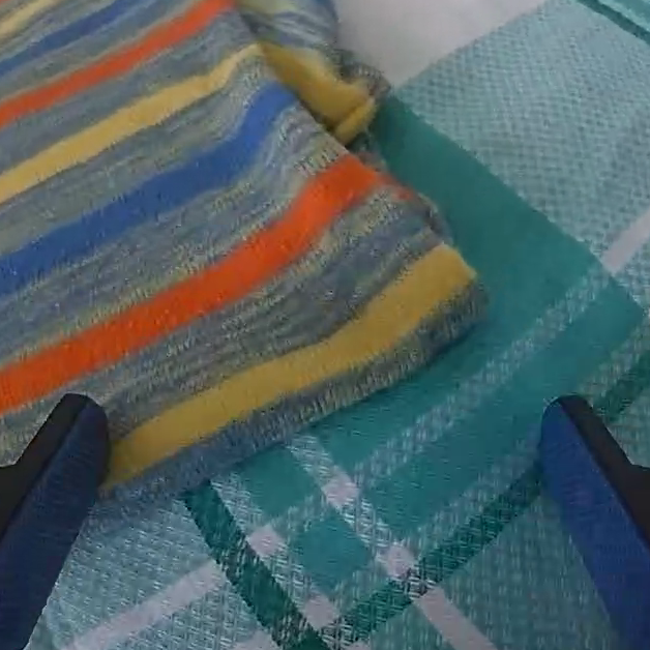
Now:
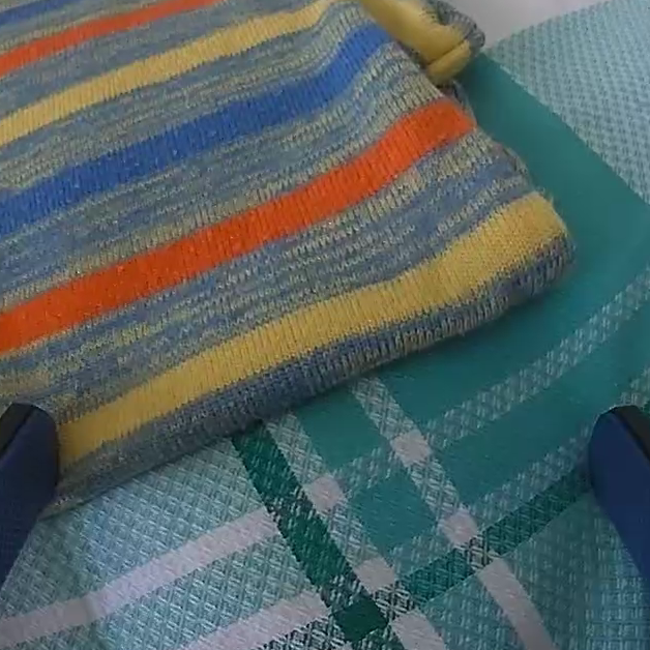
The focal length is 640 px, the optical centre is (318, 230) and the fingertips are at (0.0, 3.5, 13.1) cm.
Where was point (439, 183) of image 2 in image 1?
[351, 244]
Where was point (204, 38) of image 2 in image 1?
[120, 111]
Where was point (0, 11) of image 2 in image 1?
out of view
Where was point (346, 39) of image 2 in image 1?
[252, 102]
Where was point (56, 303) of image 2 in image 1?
[10, 382]
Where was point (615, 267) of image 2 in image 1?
[534, 296]
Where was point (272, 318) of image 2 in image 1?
[212, 384]
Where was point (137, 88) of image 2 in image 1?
[62, 170]
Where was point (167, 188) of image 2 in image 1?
[101, 268]
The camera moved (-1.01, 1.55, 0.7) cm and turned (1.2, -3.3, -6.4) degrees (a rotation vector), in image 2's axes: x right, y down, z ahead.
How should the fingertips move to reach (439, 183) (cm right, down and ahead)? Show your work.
In image 1: (351, 244)
Lens distortion: small
Corrected for the turn = (351, 244) rotated by (-1.2, 3.3, 6.4) degrees = (386, 263)
Shift in y = 263 - 183 = 80 px
Pixels from centre = 263 - 230 = 33 px
Depth = (focal length · move down - pixels from centre · move ahead) / shift = (640 · 1.55 - 33 · 0.7) / 80 = (992 - 23.1) / 80 = 968.9 / 80 = 12.1 cm
Right of the camera = (x - centre x) · depth / focal length = (439 - 318) · 12.1 / 640 = 2.3 cm
Down from the camera = (y - centre y) · depth / focal length = (183 - 230) · 12.1 / 640 = -0.9 cm
Offset = (right, down, depth) - fingertips = (2.3, -0.9, 12.1) - (0.0, 3.5, 13.1) = (2.3, -4.4, -1.0) cm
Would closing now pinch that exact spot? no
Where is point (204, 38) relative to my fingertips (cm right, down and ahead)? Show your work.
In image 1: (120, 111)
Lens distortion: small
Corrected for the turn = (120, 111) rotated by (-1.2, 3.3, 6.4) degrees = (174, 108)
Shift in y = 108 - 38 = 70 px
Pixels from centre = 108 - 230 = -122 px
Depth = (focal length · move down - pixels from centre · move ahead) / shift = (640 · 1.55 - (-122) · 0.7) / 70 = (992 - (-85.4)) / 70 = 1077.4 / 70 = 15.4 cm
Right of the camera ≈ -2.9 cm
Down from the camera ≈ -4.8 cm
Offset = (right, down, depth) - fingertips = (-2.9, -4.8, 15.4) - (0.0, 3.5, 13.1) = (-2.9, -8.3, 2.3) cm
Would closing now pinch that exact spot? no
